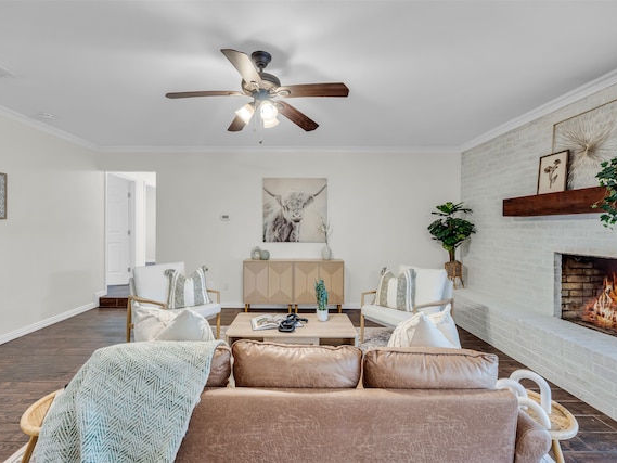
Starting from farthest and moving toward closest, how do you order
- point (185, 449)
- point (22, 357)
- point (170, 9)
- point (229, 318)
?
point (229, 318)
point (22, 357)
point (170, 9)
point (185, 449)

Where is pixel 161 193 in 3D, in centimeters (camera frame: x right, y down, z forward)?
(-231, -59, 503)

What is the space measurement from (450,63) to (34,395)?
404cm

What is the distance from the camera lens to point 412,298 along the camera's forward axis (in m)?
3.54

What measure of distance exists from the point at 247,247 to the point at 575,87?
423 centimetres

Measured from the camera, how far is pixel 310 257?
16.8 feet

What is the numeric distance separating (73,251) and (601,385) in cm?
586

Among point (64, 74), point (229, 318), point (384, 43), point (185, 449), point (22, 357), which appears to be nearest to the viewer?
point (185, 449)

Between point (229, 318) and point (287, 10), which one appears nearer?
point (287, 10)

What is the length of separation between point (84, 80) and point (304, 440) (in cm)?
315

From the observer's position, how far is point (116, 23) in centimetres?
194

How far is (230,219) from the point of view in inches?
201

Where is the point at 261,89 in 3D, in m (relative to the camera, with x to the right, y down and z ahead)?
(-0.33, -0.99, 2.26)

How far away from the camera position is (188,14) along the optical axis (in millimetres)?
1859

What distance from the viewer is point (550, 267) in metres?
3.34

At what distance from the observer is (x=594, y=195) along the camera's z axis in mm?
2630

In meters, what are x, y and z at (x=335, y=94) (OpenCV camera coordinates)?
(0.18, -0.94, 2.25)

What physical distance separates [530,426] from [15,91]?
4405 mm

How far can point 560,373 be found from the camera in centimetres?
271

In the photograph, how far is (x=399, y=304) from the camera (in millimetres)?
3540

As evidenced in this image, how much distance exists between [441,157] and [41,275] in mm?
5772

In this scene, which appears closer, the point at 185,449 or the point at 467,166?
the point at 185,449

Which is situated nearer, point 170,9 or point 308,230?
point 170,9
